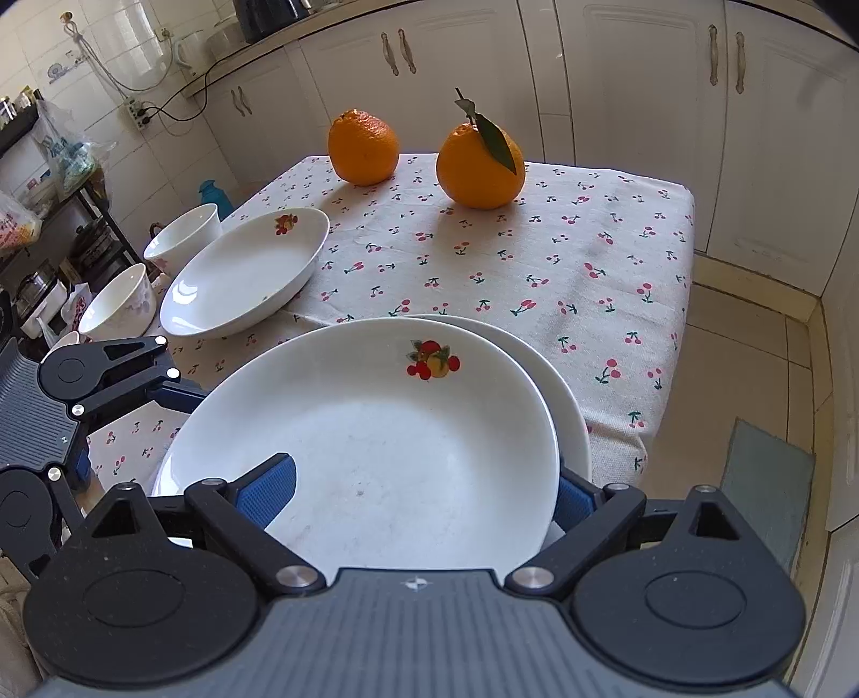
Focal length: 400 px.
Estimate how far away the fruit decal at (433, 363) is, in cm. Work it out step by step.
True size: about 1.6 cm
Edge pixels: (433, 341), (433, 377)
Size in pixels = 377 - 341 = 36 px
Distance = focal length * true size / size in pixels = 400 * 1.6 / 36 = 17.8 cm
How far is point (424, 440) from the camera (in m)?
0.170
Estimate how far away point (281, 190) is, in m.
0.511
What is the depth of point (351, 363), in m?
0.195
